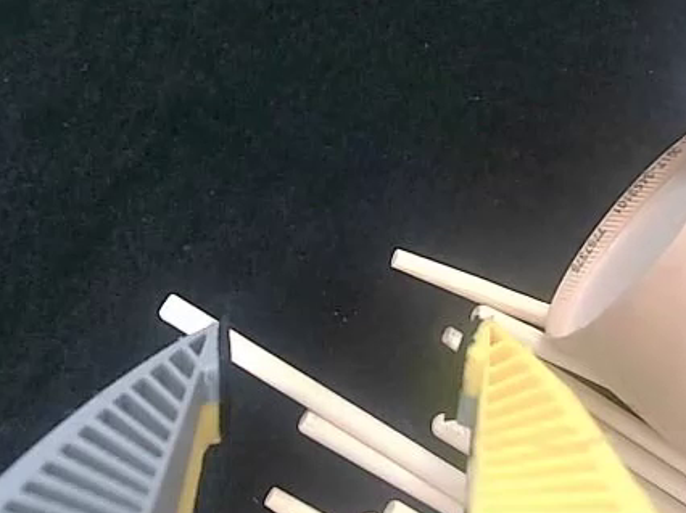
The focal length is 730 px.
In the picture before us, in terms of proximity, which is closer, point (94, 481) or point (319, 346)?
point (94, 481)

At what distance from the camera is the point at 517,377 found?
0.112 m

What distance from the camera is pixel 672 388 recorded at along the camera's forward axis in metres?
0.136

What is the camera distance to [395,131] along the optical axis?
0.572 feet

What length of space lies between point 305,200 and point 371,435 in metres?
0.055

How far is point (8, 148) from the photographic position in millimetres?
158

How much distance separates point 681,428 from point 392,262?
6.7 centimetres

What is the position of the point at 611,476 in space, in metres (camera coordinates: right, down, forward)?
(0.032, 0.026, 0.091)

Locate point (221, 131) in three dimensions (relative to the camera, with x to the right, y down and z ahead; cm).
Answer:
(-2.8, -2.9, 16.7)

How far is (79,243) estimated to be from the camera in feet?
0.522

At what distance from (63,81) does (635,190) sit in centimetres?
12.4

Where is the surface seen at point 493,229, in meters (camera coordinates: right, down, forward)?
(0.036, -0.007, 0.176)

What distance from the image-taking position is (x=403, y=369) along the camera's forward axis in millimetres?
170

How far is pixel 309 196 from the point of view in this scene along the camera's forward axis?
169 millimetres

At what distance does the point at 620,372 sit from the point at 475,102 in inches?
2.87

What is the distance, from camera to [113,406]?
0.106m

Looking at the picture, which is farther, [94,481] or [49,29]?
[49,29]

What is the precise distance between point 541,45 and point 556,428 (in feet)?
0.371

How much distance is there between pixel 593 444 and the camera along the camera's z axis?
0.097 m
